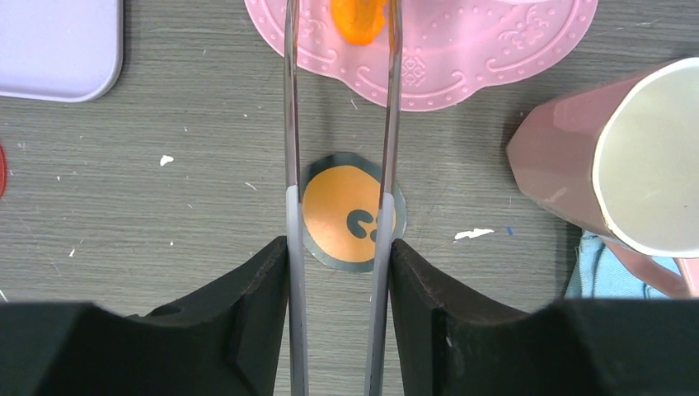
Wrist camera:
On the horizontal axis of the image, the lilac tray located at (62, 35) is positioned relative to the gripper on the left.
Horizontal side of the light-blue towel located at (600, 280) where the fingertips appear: left
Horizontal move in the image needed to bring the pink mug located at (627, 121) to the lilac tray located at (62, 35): left.
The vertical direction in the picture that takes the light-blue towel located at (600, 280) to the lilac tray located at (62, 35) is up.
